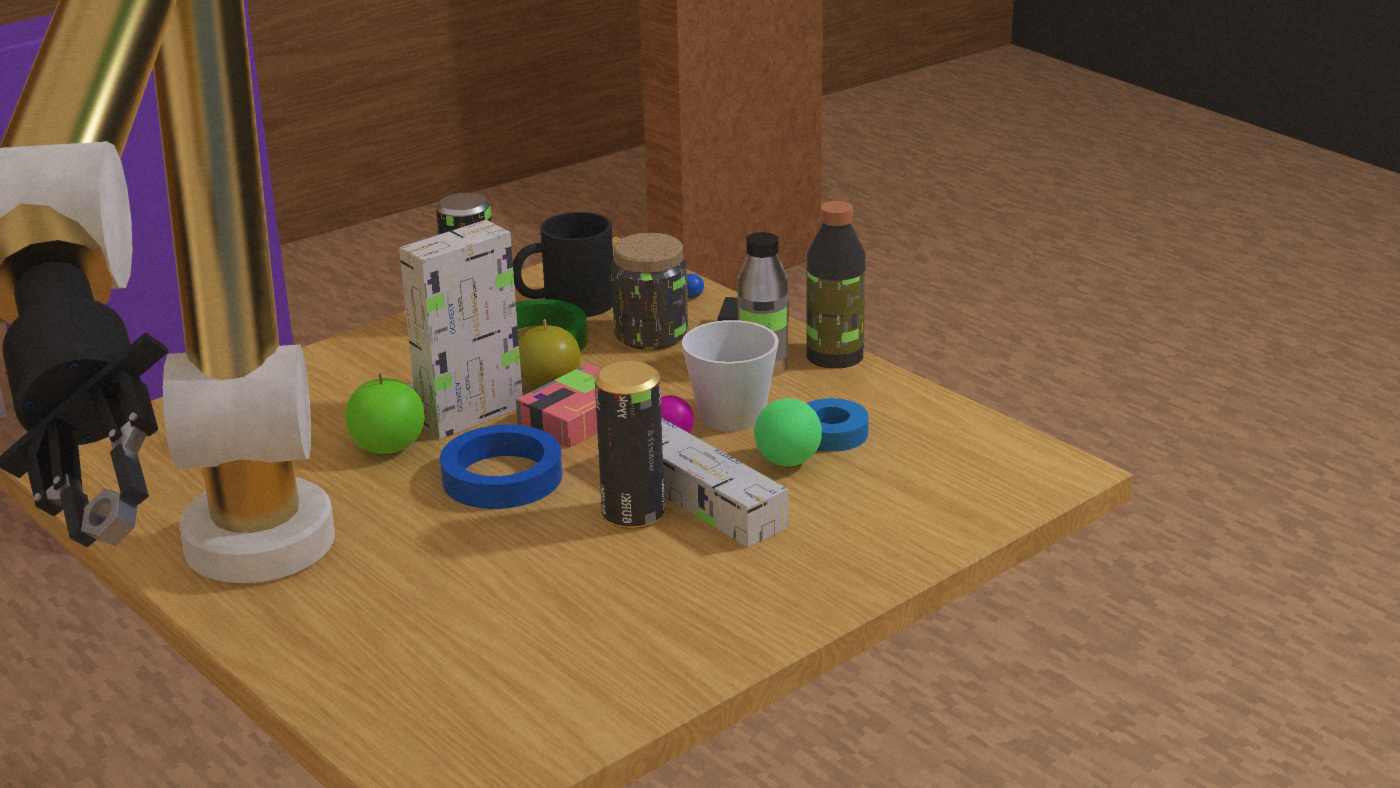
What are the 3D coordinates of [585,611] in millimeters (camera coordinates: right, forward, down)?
(-89, 1490, 169)

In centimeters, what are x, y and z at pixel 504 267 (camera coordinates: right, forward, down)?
(-17.5, 171.3, -11.3)

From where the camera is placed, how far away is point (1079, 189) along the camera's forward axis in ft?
14.583

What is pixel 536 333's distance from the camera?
1.794m

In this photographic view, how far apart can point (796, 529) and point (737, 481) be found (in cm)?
6.4

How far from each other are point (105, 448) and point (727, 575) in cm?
60.5

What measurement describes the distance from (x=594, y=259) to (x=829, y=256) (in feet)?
0.872

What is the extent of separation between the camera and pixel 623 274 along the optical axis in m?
1.854

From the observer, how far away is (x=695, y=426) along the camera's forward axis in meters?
1.747

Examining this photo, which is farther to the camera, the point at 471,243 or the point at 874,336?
the point at 874,336

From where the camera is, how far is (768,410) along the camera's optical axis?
165.9 centimetres

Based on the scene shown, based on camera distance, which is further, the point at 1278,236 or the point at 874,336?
the point at 1278,236

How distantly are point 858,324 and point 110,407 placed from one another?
2.982 feet

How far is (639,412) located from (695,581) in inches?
5.61

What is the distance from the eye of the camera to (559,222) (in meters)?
1.974

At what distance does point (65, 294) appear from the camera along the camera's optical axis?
3.689 ft

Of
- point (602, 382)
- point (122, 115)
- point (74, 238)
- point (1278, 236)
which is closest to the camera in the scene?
point (74, 238)

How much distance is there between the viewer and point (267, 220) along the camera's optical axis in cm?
315.4

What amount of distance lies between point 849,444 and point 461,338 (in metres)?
0.358

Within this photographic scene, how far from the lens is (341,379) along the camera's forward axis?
1845mm

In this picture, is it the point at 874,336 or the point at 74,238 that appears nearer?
the point at 74,238

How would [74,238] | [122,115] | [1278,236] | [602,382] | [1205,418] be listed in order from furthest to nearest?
[1278,236] > [1205,418] > [602,382] > [122,115] > [74,238]

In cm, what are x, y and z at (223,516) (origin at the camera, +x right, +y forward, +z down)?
(-38.2, 153.5, 9.8)
